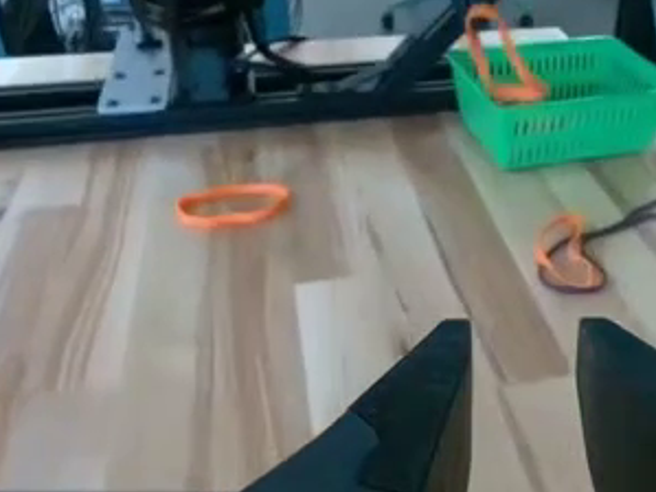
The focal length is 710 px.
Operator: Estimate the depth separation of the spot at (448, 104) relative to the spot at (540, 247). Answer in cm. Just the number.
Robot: 16.1
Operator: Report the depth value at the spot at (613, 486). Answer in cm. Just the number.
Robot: 8.2
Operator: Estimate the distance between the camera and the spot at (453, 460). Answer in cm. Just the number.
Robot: 7.4
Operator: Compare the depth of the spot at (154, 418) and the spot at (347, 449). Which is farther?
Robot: spot at (154, 418)
